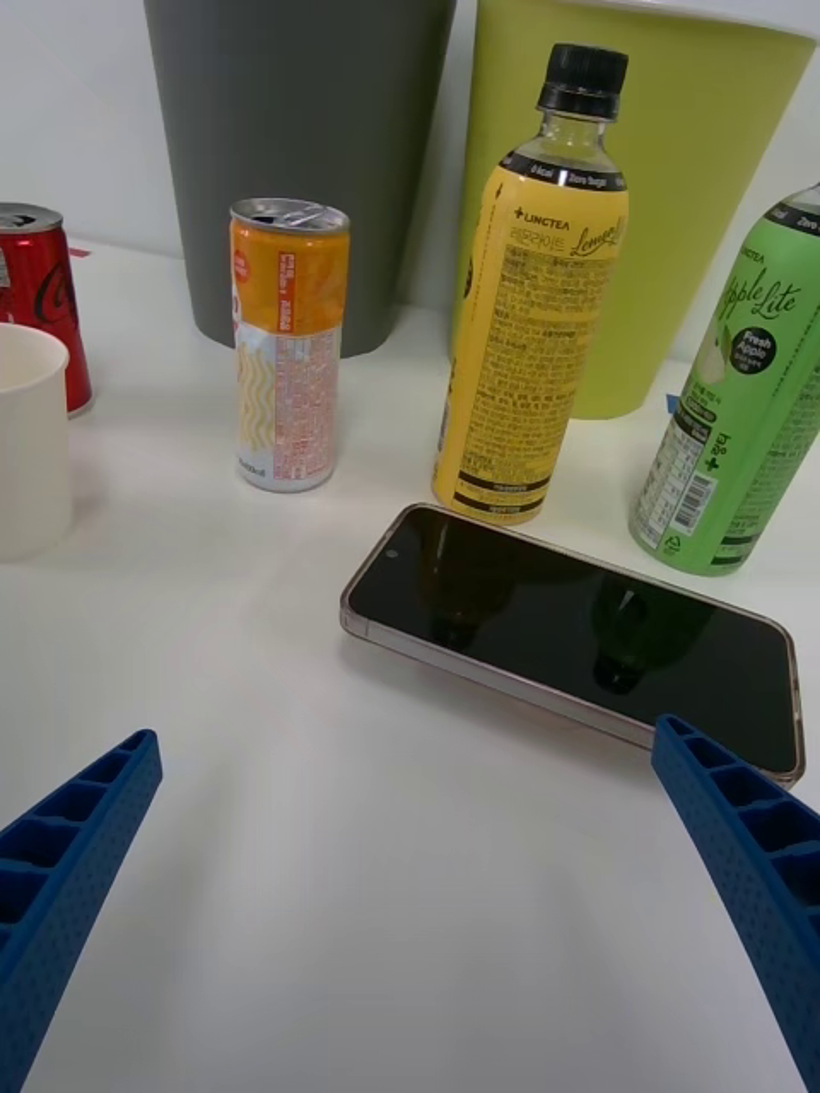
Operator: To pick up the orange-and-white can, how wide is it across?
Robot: 4.8 centimetres.
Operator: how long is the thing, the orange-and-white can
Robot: 13.8 centimetres.
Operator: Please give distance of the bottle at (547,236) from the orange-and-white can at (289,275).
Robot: 10.8 centimetres.
